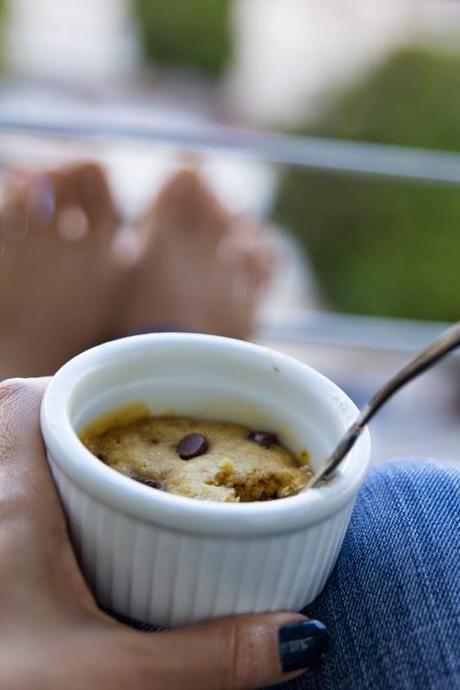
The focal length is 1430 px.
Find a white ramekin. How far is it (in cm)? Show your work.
Location: (188, 531)
Edge pixels: (59, 372), (326, 579)
Span in pixels = sqrt((326 - 59)**2 + (579 - 372)**2) = 338 px
Actual span ~ 9.0 cm
Depth = focal length * actual span / span in pixels = 1430 * 9.0 / 338 = 38.1 cm
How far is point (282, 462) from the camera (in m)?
0.42
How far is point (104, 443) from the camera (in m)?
0.42
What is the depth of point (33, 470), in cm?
39.0
